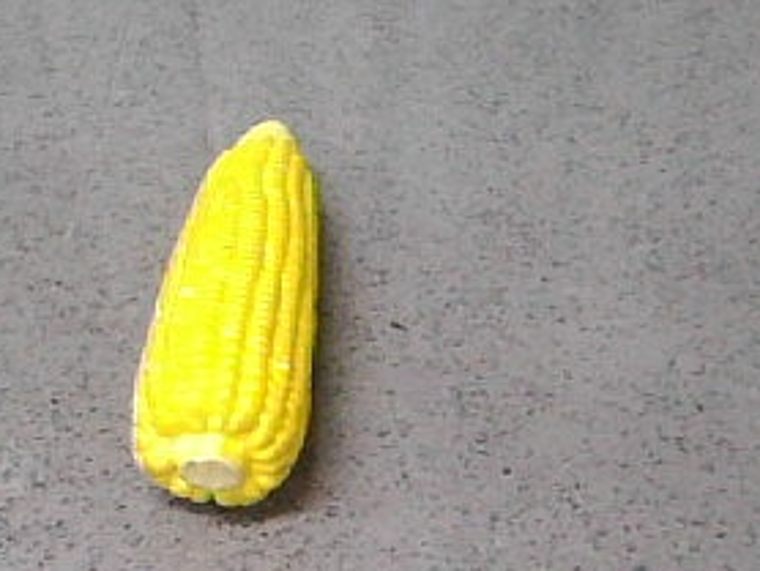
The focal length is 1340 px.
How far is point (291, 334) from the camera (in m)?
0.399
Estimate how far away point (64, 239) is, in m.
0.507
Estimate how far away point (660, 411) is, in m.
0.421
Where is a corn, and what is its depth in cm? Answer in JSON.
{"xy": [222, 389], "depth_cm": 37.3}
